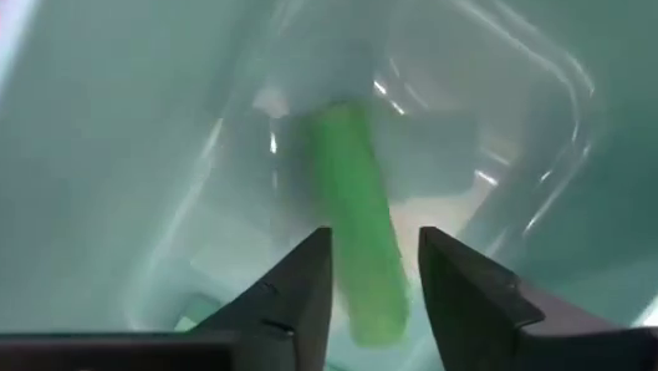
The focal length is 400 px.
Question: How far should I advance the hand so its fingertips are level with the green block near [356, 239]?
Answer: 2.6 centimetres

